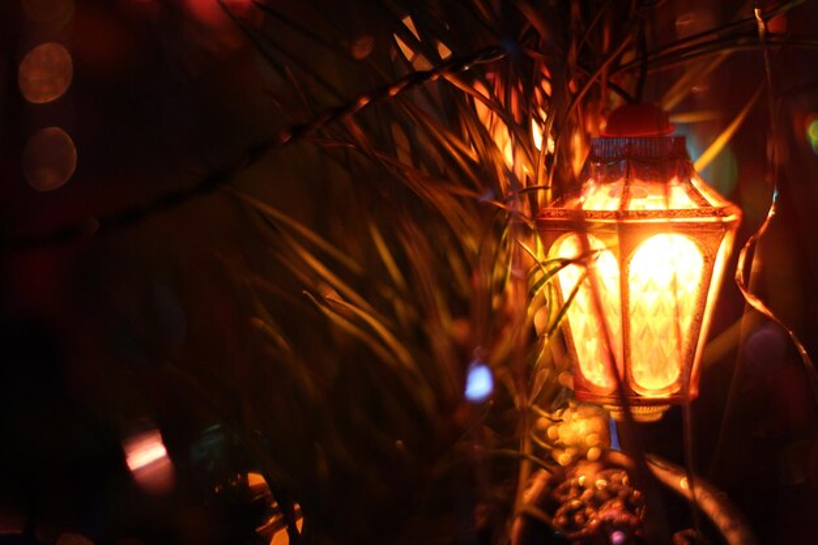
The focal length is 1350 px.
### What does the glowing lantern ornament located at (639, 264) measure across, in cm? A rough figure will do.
3 centimeters

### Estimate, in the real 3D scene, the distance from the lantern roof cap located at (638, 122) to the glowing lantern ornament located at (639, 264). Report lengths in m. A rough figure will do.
0.03 meters

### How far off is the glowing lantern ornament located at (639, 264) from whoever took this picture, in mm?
257 millimeters

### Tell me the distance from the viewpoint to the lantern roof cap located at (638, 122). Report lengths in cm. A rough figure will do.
26 centimeters

